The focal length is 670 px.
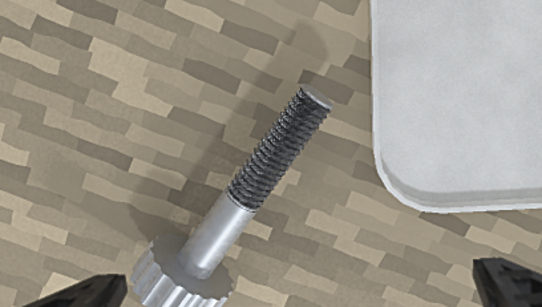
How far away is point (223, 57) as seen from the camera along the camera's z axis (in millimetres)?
340

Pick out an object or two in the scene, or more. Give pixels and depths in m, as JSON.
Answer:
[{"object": "bolt", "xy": [190, 267], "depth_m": 0.342}]

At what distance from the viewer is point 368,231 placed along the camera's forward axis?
14.47 inches

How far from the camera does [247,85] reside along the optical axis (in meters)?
0.344

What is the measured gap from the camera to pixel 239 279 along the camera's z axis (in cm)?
38.1

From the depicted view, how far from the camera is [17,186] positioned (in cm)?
36.9

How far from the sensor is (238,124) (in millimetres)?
351
